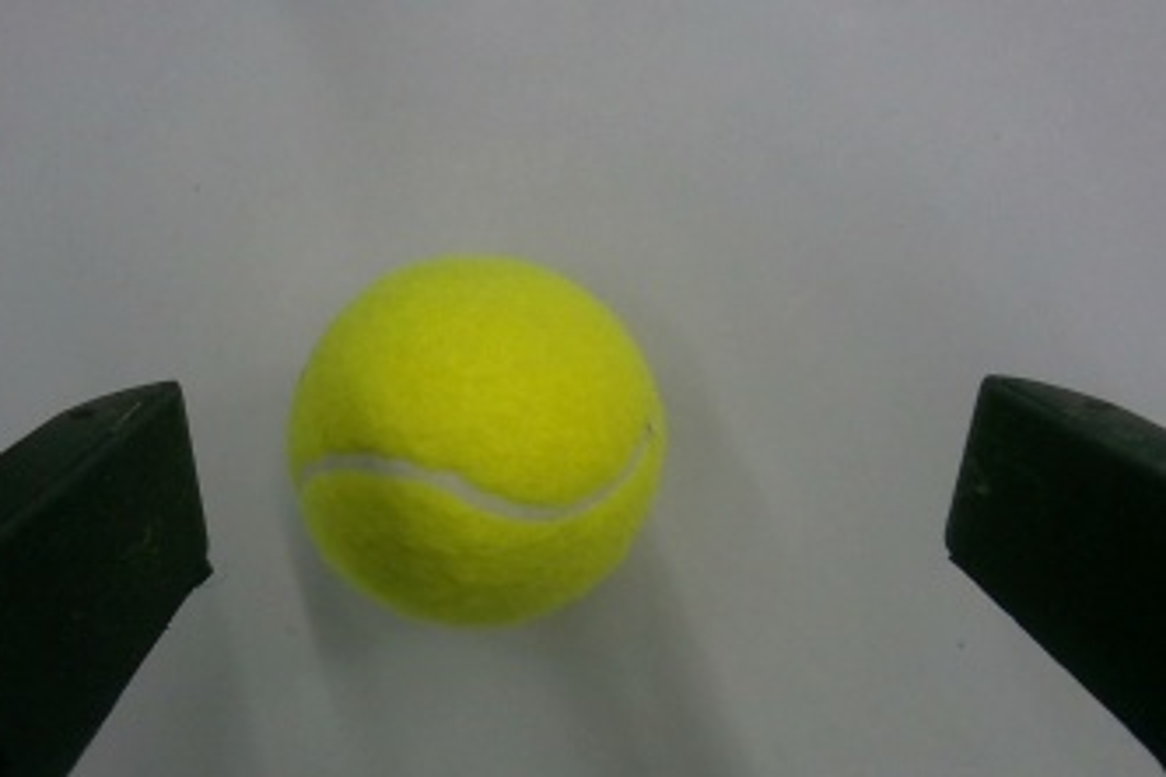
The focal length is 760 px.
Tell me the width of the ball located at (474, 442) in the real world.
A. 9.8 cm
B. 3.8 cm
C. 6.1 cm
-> C
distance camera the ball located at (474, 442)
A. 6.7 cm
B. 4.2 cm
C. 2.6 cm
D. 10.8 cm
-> D
